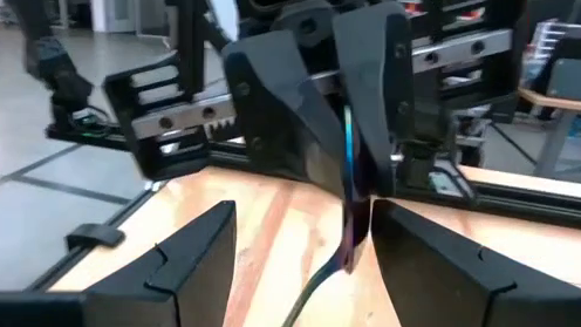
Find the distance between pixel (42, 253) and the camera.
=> 155cm
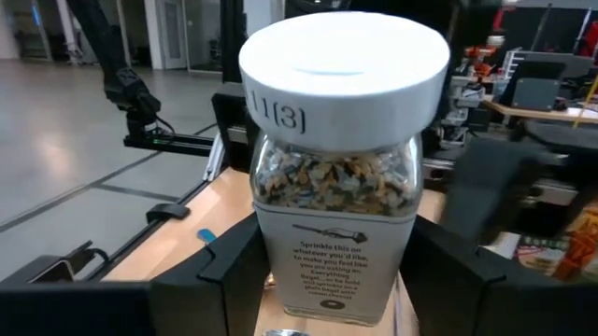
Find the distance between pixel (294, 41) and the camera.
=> 7cm
